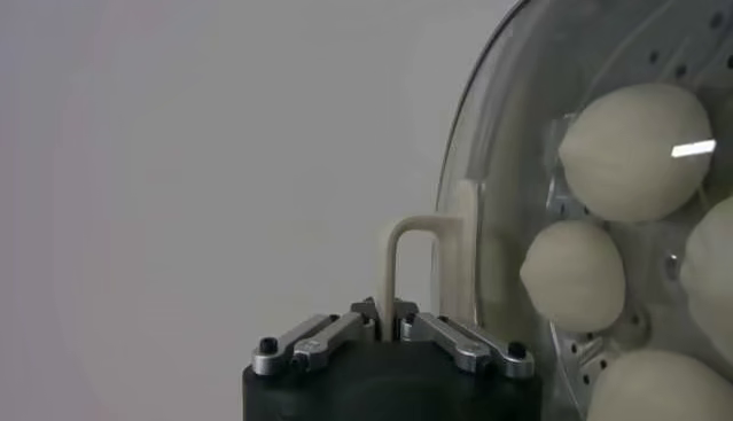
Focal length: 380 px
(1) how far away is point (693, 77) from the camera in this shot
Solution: 0.202 m
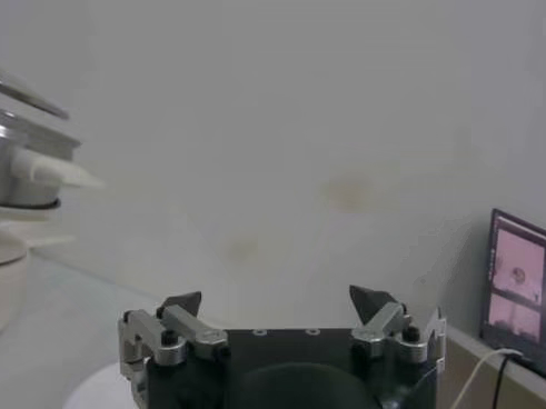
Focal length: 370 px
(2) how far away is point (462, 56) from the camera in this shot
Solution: 0.727 m
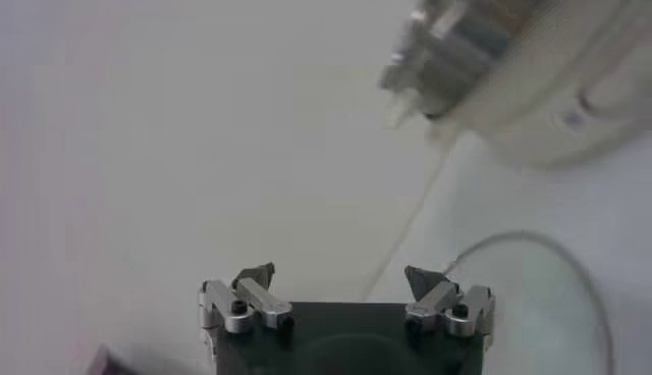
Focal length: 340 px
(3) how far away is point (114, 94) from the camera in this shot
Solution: 0.662 m
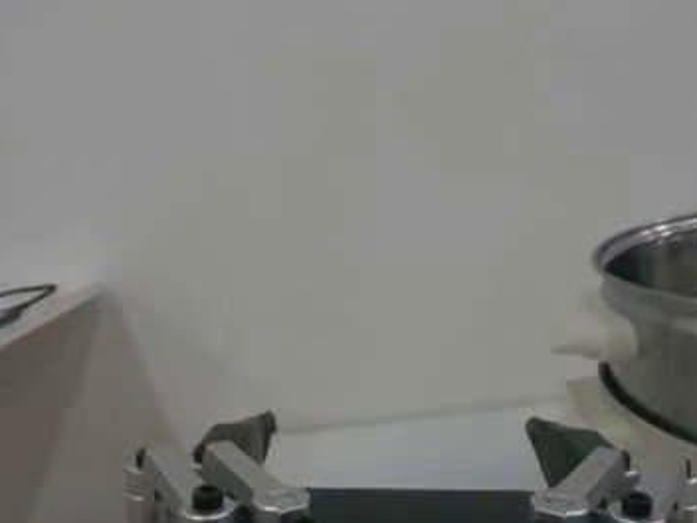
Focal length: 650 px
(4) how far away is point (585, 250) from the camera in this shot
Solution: 0.658 m
